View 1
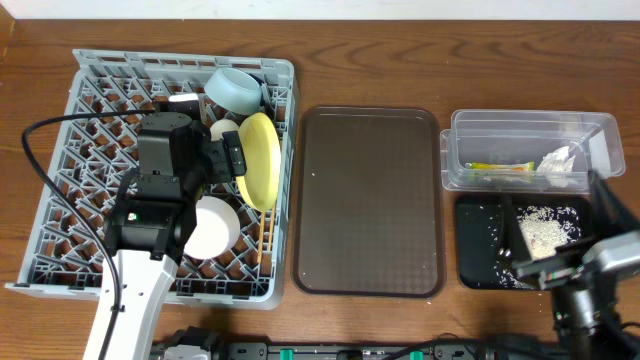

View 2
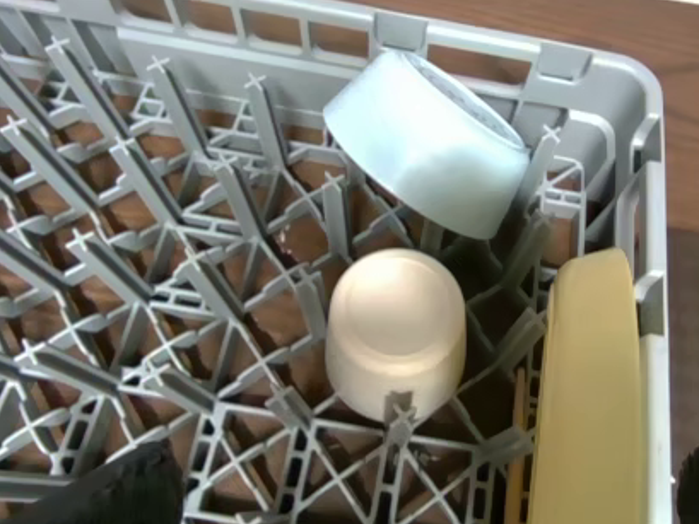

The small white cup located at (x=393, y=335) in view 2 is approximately 5.8cm in width.
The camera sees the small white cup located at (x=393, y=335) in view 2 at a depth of 22.8cm.
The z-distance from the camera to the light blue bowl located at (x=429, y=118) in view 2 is 25.4cm.
